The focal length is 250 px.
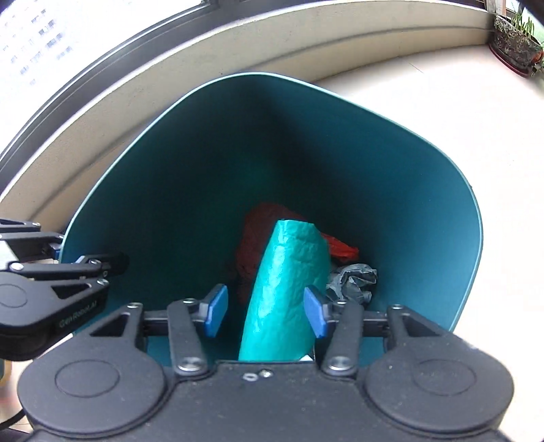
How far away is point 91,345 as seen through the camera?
0.055 m

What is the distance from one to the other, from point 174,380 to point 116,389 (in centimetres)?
1.5

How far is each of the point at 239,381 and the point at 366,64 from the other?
2.235 ft

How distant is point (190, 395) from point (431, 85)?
711mm

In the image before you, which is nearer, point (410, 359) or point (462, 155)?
point (410, 359)

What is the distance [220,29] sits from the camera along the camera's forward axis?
0.915ft

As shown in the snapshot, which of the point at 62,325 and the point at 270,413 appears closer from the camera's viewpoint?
the point at 270,413

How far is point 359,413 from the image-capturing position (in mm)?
41

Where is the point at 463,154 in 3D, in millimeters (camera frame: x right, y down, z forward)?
(396, -174, 363)

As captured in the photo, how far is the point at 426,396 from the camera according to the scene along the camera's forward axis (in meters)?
0.040

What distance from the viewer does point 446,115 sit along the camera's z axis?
396mm

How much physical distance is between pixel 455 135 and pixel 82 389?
2.024 feet

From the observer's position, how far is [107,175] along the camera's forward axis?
0.498 ft

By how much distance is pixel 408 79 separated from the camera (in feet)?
1.443

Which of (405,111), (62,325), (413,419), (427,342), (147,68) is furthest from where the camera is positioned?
(405,111)

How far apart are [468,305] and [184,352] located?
421 mm

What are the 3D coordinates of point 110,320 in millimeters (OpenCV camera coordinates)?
(-58, 29, 74)

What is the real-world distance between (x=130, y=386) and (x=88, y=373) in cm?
1.4

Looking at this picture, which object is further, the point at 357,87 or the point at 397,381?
the point at 357,87

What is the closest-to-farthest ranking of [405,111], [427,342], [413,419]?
[413,419], [427,342], [405,111]

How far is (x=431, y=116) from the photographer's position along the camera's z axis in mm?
398

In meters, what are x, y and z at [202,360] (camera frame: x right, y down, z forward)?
(-0.017, 0.032, 0.058)

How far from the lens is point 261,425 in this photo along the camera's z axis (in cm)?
4.0
